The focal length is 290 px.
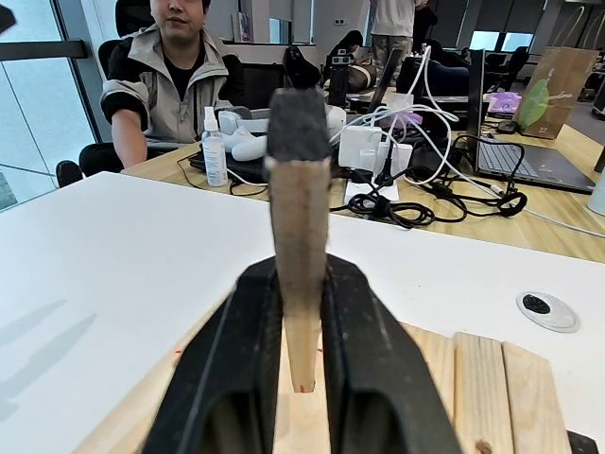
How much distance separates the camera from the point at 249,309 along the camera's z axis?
2.74 inches

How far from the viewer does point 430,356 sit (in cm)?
22.8

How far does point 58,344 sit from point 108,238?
0.17 metres

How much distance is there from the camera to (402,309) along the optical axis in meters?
0.30

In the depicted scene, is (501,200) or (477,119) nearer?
(501,200)

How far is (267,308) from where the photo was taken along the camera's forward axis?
0.07 metres

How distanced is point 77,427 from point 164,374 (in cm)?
6.6

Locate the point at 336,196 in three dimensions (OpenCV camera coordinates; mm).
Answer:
(63, -90, 538)

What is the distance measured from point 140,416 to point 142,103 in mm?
993

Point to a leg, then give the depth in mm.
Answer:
(300, 180), 57 mm

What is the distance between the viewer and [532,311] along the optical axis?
0.999 feet

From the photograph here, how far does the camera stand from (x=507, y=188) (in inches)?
23.18

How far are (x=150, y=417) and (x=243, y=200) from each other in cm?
36.6

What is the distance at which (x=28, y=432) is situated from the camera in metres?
0.19

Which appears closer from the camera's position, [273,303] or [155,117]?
[273,303]

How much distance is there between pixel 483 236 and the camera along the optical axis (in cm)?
44.2

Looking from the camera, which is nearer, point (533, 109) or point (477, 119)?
point (477, 119)

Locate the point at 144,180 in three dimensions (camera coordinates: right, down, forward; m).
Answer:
(-0.302, -0.122, 0.550)
